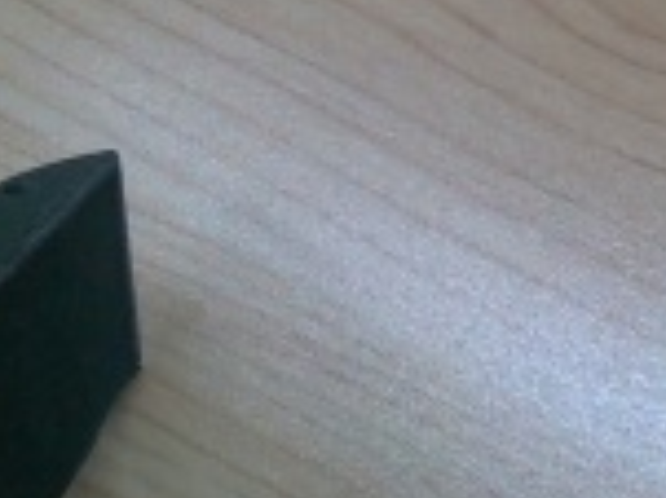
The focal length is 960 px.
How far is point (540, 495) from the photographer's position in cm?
9.6

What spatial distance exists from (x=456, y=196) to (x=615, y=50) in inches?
1.10

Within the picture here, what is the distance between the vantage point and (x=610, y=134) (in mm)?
109

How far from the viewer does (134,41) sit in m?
0.121

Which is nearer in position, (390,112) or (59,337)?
(59,337)

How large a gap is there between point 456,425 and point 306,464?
16 mm

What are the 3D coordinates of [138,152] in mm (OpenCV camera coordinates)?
(-22, -12, 115)

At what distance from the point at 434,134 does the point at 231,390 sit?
37 millimetres

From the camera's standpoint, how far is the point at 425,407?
0.100 m

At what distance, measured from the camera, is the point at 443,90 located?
11.4 centimetres

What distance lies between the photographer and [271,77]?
117 millimetres

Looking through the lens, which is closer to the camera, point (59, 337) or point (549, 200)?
point (59, 337)

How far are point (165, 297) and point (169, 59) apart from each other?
3.1 centimetres

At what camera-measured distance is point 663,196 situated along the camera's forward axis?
10.5cm

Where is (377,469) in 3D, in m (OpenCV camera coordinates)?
(0.005, 0.022, 0.099)

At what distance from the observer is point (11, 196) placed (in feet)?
0.272

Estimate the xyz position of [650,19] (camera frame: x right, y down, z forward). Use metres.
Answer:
(0.040, -0.029, 0.114)

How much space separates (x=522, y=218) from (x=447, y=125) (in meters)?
0.015

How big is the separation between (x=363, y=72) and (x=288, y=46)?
10 mm

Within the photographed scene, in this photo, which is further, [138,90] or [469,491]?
[138,90]

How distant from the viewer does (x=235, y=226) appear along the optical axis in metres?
0.110
